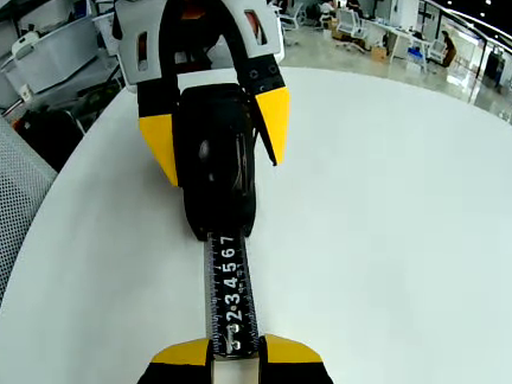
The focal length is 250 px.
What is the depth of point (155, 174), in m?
0.21
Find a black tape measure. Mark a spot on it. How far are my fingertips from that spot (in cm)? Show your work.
Where the fingertips would meet: at (244, 329), depth ≈ 12.5 cm
Black tape measure: at (232, 330), depth ≈ 11.1 cm
Ahead = object depth - fingertip depth = 11.1 - 12.5 = -1.4 cm
Right of the fingertips ≈ -0.6 cm
Down from the fingertips ≈ -0.7 cm
Distance = √(ahead² + right² + down²) = √((-1.4)² + (-0.6)² + (-0.7)²) = 1.7 cm
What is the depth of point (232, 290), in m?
0.12
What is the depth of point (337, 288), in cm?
13.6
